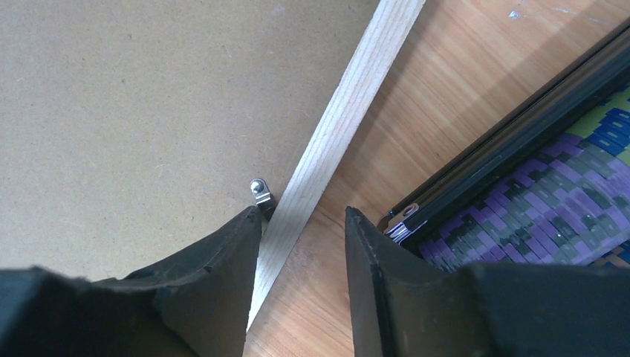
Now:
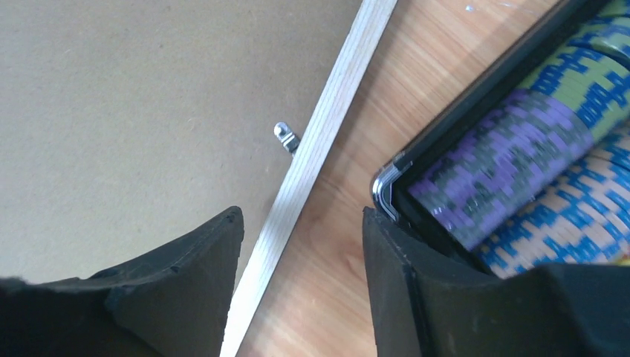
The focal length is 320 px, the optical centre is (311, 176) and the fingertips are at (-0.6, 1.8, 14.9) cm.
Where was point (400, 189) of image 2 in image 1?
[410, 247]
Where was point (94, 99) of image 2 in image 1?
[53, 135]
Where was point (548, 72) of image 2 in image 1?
[615, 121]
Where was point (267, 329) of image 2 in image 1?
[254, 356]
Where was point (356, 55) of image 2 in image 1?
[356, 92]
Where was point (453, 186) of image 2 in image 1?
[473, 255]
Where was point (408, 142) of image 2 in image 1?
[423, 181]
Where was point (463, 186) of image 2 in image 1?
[482, 255]
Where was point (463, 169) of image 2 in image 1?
[486, 235]
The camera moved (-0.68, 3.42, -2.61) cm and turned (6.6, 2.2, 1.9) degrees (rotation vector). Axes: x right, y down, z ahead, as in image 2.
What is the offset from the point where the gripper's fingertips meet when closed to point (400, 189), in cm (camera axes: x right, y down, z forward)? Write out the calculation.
Same point in image 1: (410, 247)
Lens distortion: small
Without the rotation = (410, 247) rotated by (-6.6, -2.2, -1.9) degrees = (403, 283)
Shift in y = 283 − 189 = 94 px
Pixels from centre = 283 − 176 = 107 px
Depth = (focal length × move down − pixels from centre × move ahead) ÷ shift = (320 × 3.42 − 107 × (-2.61)) ÷ 94 = (1094.4 − (-279.27)) ÷ 94 = 1373.67 ÷ 94 = 14.6 cm
Right of the camera = (x − centre x) × depth ÷ focal length = (400 − 311) × 14.6 ÷ 320 = 4.1 cm
Down from the camera = (y − centre y) × depth ÷ focal length = (189 − 176) × 14.6 ÷ 320 = 0.6 cm
From the fingertips = (right, down, depth) − fingertips = (4.1, 0.6, 14.6) − (-0.6, 1.8, 14.9) = (4.7, -1.2, -0.3) cm
If I closed now, would that point be between the fingertips? maybe
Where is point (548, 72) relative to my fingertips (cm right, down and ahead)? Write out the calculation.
Same point in image 1: (615, 121)
Lens distortion: small
Without the rotation = (615, 121) rotated by (-6.6, -2.2, -1.9) degrees = (587, 150)
Shift in y = 150 − 72 = 78 px
Pixels from centre = 150 − 176 = -26 px
Depth = (focal length × move down − pixels from centre × move ahead) ÷ shift = (320 × 3.42 − (-26) × (-2.61)) ÷ 78 = (1094.4 − 67.86) ÷ 78 = 1026.54 ÷ 78 = 13.2 cm
Right of the camera = (x − centre x) × depth ÷ focal length = (548 − 311) × 13.2 ÷ 320 = 9.8 cm
Down from the camera = (y − centre y) × depth ÷ focal length = (72 − 176) × 13.2 ÷ 320 = -4.3 cm
From the fingertips = (right, down, depth) − fingertips = (9.8, -4.3, 13.2) − (-0.6, 1.8, 14.9) = (10.4, -6.1, -1.7) cm
If I closed now, would that point be between the fingertips? no
